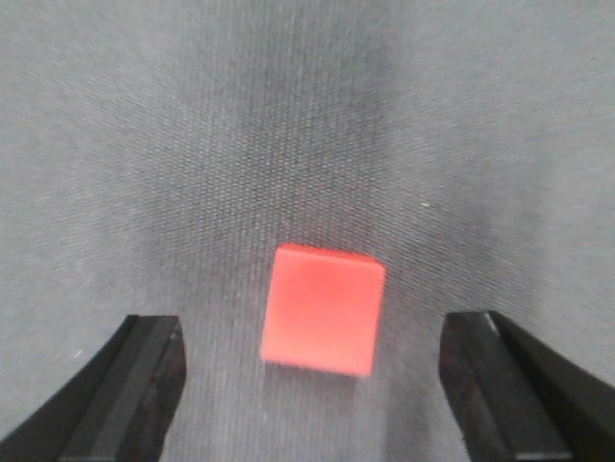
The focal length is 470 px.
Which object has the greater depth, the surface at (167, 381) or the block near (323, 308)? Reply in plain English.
Out of the surface at (167, 381) and the block near (323, 308), the one further from the camera is the block near (323, 308).
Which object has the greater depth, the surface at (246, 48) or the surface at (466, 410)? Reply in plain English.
Out of the surface at (246, 48) and the surface at (466, 410), the one further from the camera is the surface at (246, 48).
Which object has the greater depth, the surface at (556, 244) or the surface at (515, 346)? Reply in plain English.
Out of the surface at (556, 244) and the surface at (515, 346), the one further from the camera is the surface at (556, 244).
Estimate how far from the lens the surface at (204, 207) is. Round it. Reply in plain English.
Along the camera's viewing axis, the surface at (204, 207) is 18 centimetres out.
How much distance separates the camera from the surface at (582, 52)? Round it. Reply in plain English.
The depth of the surface at (582, 52) is 18 centimetres.
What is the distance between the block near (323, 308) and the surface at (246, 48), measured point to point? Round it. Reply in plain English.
The actual distance between the block near (323, 308) and the surface at (246, 48) is close to 10 centimetres.
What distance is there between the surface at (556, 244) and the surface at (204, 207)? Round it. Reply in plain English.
The direct distance between the surface at (556, 244) and the surface at (204, 207) works out to 13 centimetres.
